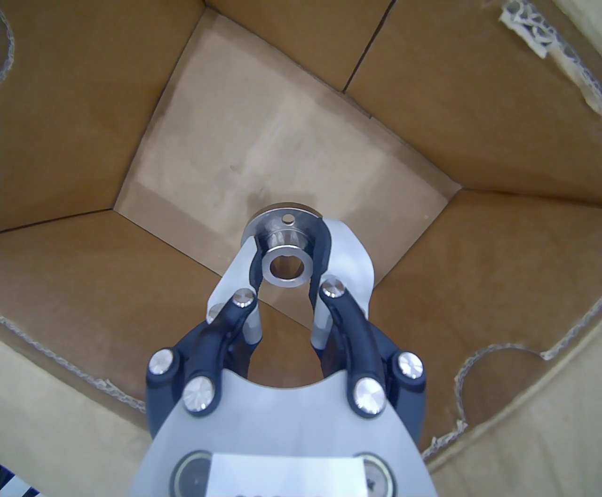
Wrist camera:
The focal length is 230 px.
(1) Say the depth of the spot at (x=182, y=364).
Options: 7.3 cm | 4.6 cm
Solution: 7.3 cm
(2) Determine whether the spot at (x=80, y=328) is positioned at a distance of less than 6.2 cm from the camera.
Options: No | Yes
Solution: No
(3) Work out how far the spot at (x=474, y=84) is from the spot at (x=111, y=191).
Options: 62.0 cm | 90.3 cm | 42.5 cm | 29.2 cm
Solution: 29.2 cm
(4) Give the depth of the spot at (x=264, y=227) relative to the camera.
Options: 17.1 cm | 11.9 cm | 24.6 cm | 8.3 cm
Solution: 11.9 cm
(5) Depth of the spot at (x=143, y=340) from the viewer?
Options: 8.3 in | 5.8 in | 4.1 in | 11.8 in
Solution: 5.8 in
